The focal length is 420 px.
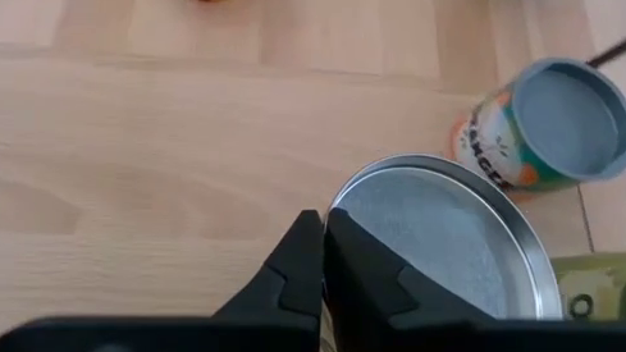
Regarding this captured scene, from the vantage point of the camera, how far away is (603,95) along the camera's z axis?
218mm

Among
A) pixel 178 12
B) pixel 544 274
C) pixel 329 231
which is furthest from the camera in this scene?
pixel 178 12

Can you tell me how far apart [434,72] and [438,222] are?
22.2 centimetres

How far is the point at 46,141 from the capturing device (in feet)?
0.663

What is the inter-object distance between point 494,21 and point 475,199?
0.273 m

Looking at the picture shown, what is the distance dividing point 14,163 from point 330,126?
0.546 ft

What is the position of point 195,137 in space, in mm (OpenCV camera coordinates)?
(-64, -21, 220)

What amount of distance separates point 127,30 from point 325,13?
14.7 centimetres

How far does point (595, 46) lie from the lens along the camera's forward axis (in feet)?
1.193

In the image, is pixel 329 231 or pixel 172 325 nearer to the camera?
pixel 172 325

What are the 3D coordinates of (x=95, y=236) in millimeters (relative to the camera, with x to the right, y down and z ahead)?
(-106, 29, 195)

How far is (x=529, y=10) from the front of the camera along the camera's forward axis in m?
0.360

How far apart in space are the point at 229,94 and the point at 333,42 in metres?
0.114

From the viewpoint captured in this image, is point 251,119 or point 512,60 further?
point 512,60

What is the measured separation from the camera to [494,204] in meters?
0.134

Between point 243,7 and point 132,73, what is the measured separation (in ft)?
0.384

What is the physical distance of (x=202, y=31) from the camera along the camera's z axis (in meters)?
0.290

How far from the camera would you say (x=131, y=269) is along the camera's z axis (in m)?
0.195

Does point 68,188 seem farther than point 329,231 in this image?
Yes

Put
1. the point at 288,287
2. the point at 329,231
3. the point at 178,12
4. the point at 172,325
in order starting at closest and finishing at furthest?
1. the point at 172,325
2. the point at 288,287
3. the point at 329,231
4. the point at 178,12

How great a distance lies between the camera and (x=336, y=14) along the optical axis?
318 mm

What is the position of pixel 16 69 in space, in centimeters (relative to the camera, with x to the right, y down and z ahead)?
(-16.0, -5.7, 20.9)

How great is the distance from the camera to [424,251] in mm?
124
